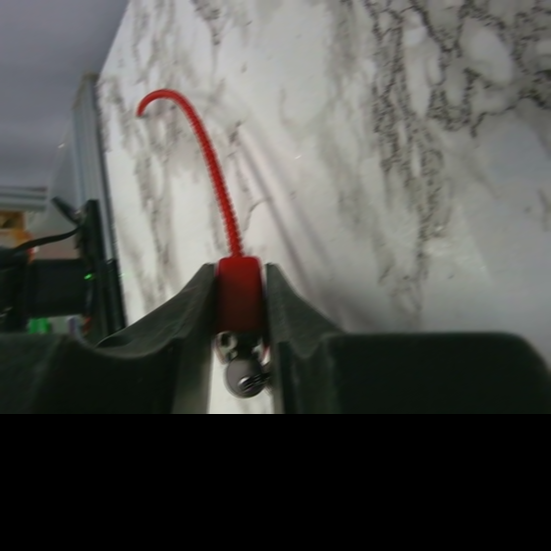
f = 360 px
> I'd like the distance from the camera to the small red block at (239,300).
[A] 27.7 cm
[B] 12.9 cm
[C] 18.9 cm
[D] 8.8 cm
[B] 12.9 cm
